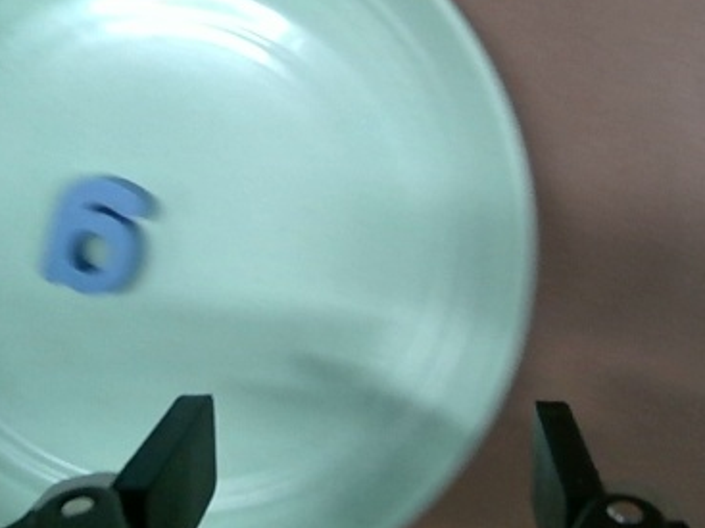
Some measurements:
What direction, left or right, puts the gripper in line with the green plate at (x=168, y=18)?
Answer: left
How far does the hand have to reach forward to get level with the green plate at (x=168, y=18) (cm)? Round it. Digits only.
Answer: 5
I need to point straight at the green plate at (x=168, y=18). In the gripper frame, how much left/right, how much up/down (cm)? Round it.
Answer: left: 6, up: 10
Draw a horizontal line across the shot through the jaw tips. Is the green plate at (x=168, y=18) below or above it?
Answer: above
